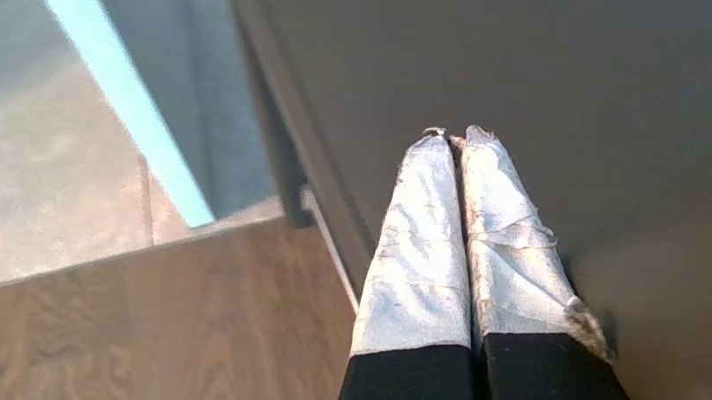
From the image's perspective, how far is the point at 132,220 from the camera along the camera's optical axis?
939 millimetres

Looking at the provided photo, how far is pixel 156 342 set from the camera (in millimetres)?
843

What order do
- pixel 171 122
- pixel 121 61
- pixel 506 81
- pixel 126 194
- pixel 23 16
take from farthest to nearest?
pixel 23 16 > pixel 126 194 > pixel 171 122 > pixel 121 61 > pixel 506 81

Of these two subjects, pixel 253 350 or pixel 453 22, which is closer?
pixel 453 22

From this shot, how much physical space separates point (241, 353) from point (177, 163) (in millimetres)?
284

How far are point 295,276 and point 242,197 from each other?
0.170 metres

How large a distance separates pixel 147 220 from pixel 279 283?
9.63 inches

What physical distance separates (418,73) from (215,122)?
2.486 ft

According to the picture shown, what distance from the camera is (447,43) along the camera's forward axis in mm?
336

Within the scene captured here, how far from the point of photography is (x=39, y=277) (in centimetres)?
89.3

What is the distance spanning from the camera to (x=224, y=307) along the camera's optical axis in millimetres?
865

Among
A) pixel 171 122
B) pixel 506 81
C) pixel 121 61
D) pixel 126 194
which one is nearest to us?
pixel 506 81

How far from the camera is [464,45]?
335 millimetres

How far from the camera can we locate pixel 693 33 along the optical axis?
1.077 ft

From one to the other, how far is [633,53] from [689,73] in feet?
0.109

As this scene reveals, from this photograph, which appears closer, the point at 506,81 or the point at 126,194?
the point at 506,81

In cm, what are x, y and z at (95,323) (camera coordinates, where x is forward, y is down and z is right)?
(85.7, 17.8, -37.4)

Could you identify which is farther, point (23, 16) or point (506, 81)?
point (23, 16)

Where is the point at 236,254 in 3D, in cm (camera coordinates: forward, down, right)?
(90.4, 8.3, -18.3)

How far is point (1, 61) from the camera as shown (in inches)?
43.43

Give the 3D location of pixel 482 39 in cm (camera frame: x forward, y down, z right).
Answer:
(33.6, -9.8, 7.7)

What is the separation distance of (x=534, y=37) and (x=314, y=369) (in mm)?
615

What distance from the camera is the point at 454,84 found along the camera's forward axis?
1.044 feet
